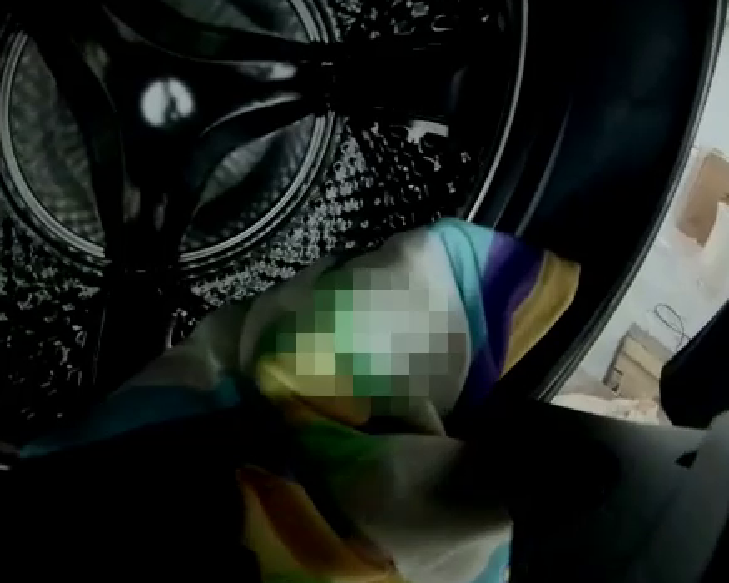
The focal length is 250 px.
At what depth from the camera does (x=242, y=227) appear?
1.185ft

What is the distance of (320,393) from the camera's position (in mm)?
95

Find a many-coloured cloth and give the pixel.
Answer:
[333,512]

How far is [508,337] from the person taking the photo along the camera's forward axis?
0.350 feet

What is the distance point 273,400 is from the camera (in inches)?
3.71

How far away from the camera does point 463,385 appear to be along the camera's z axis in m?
0.10

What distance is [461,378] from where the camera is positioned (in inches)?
3.99

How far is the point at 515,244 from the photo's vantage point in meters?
0.11

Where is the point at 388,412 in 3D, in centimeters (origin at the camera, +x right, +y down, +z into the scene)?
(0.9, 4.8, 9.5)

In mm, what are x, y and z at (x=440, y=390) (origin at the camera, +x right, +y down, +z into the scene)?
(31, 42, 100)

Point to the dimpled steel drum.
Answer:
(167,95)

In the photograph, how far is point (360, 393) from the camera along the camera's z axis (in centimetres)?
9.7

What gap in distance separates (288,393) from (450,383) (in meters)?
0.07
